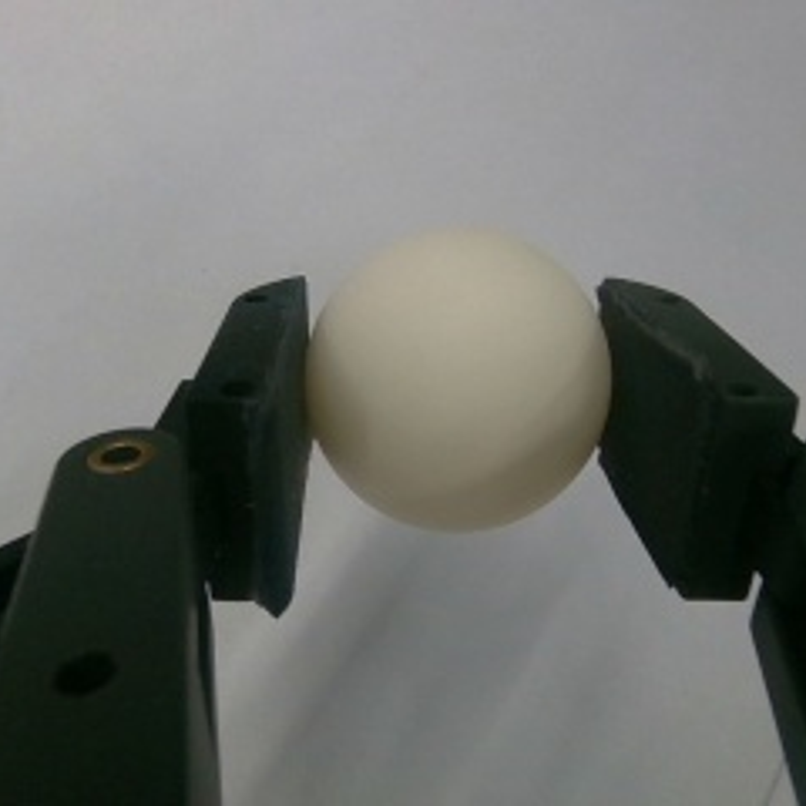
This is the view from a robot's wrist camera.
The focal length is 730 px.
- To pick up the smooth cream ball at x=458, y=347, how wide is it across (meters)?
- Probably around 0.043 m.
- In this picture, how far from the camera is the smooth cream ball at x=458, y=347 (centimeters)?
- Somewhere near 9.6 cm.
